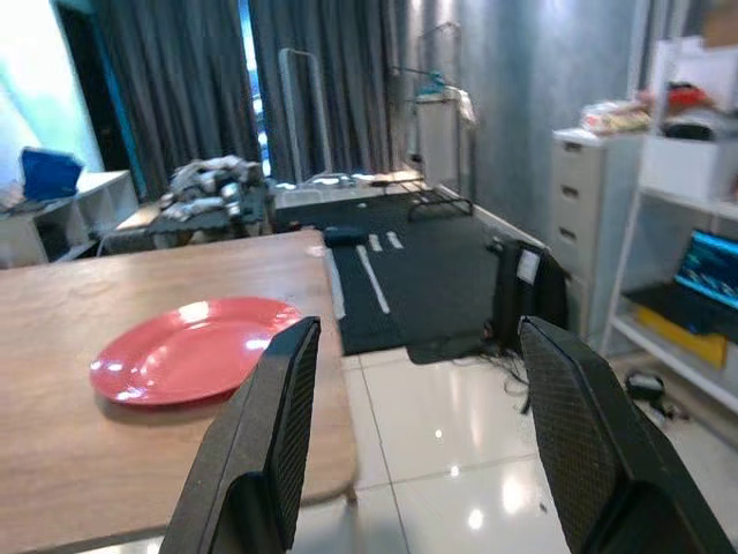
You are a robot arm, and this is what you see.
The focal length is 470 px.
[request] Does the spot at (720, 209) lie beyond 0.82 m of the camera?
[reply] yes
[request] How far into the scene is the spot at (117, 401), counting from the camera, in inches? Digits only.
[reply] 15.4
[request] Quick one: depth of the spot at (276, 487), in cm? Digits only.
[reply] 6.6
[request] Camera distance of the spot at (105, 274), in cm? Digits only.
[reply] 77.5
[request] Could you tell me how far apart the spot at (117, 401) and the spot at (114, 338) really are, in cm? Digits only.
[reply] 15.4
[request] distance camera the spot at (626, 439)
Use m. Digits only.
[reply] 0.068
